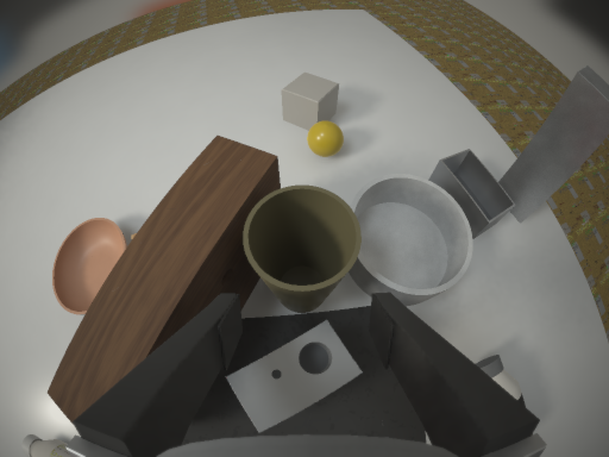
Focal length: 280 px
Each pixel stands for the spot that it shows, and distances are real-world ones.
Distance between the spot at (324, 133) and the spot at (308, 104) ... 5 cm
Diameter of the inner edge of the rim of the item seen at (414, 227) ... 11 cm
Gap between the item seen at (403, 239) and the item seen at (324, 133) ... 7 cm
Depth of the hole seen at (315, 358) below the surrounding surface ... 2 cm
